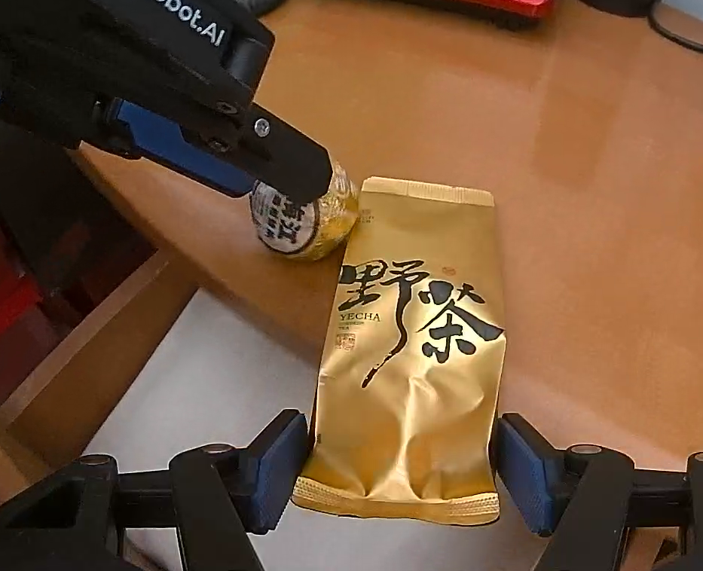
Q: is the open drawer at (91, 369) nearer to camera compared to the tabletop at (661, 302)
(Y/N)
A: N.
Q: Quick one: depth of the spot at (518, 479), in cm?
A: 10.7 cm.
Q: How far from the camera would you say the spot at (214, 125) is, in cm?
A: 12.3 cm.
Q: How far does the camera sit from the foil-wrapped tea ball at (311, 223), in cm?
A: 18.7 cm.
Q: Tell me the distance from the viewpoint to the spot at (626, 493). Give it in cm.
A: 7.4 cm.
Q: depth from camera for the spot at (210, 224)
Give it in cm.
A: 23.0 cm.
